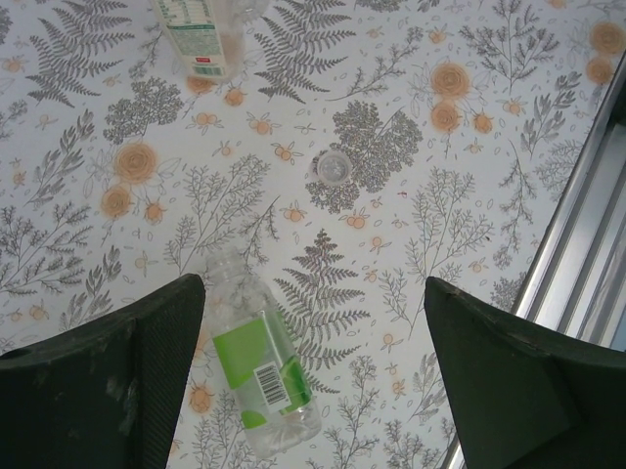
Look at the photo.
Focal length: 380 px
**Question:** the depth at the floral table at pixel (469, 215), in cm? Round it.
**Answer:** Roughly 37 cm

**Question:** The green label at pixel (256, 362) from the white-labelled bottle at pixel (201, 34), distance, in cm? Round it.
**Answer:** Roughly 27 cm

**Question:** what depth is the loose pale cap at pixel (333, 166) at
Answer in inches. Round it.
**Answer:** Roughly 15 in

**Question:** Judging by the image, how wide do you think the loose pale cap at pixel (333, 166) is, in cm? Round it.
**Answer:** Roughly 3 cm

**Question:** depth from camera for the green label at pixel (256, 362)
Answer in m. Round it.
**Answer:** Roughly 0.28 m

